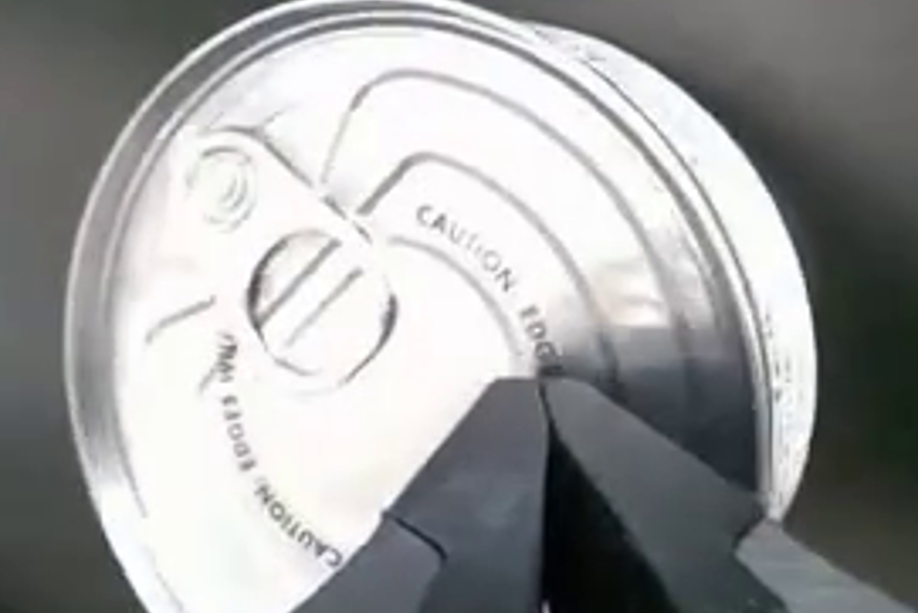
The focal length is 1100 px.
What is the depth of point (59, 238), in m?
0.188
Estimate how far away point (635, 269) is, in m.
0.108
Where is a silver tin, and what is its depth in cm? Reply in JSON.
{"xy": [421, 204], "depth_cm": 11.5}
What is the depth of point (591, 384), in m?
0.109
